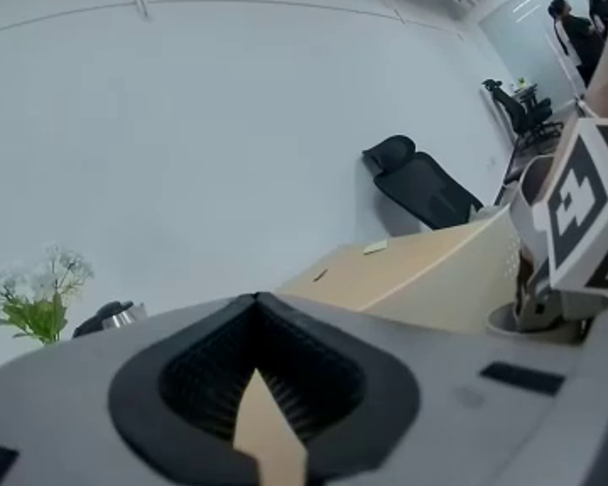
Depth reading at the spot at pixel [230, 118]? Use mm. Number only.
=> 856
farther from camera: the spot at pixel [347, 208] or the spot at pixel [92, 85]?
=> spot at pixel [347, 208]
Could you estimate how far the spot at pixel [188, 2] is from the camera? Use mm. Number only.
=> 752
From the camera's point of view, is the spot at pixel [301, 164] or the spot at pixel [365, 203] farther away?
=> spot at pixel [365, 203]
What distance separates the spot at pixel [190, 71] from the camera? Use mm. Number only.
=> 765
